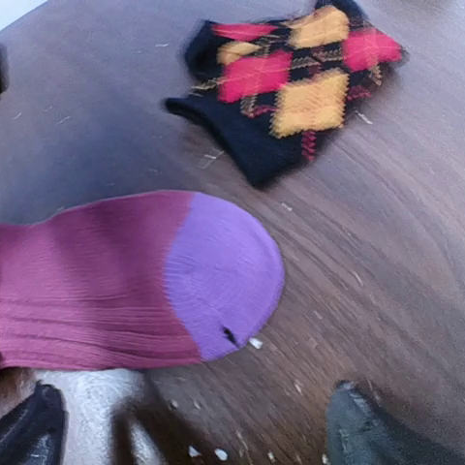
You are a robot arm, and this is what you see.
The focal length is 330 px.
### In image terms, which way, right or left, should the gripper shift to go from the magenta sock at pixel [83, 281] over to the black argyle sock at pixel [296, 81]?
right

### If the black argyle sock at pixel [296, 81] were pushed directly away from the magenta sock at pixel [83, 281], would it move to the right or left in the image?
right

